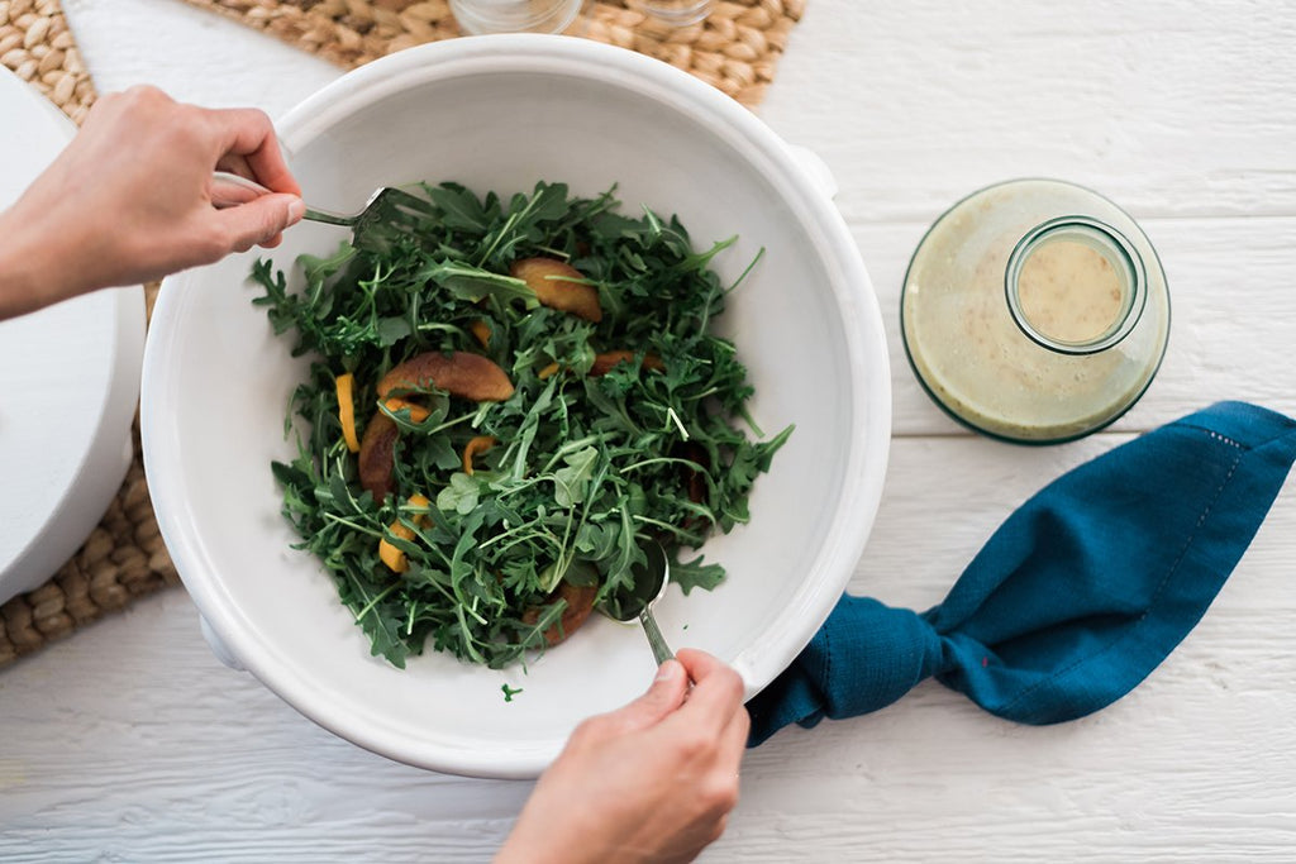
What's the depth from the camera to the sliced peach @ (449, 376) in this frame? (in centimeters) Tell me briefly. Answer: Roughly 67.3 centimeters from the viewpoint.
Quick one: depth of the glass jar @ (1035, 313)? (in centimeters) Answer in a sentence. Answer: I'd estimate 69.2 centimeters.
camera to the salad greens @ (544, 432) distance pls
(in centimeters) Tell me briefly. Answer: Around 67.6 centimeters.
